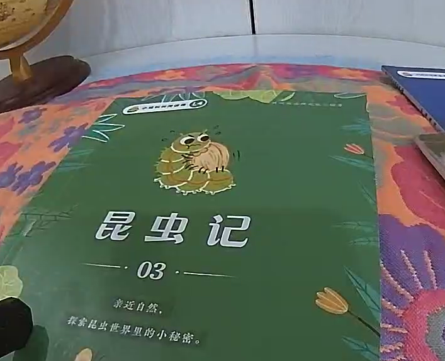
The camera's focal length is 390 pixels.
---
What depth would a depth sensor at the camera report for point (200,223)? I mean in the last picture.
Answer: Approximately 0.154 m.
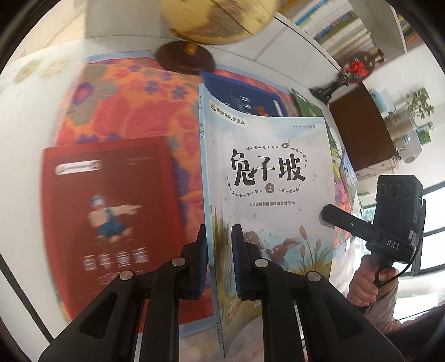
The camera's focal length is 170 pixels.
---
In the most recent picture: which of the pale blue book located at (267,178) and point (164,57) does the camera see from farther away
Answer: My answer is point (164,57).
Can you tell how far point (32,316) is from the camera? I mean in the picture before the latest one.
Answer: Somewhere near 0.130 m.
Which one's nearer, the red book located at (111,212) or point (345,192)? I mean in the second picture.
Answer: I'd say the red book located at (111,212).
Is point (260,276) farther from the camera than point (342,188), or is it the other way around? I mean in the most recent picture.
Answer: Point (342,188) is further.
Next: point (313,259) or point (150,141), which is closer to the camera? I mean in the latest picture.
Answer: Point (313,259) is closest.
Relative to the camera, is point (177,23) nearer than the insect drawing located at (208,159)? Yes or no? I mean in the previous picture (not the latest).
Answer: No
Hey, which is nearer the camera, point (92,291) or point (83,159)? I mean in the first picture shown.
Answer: Point (92,291), by the look of it.
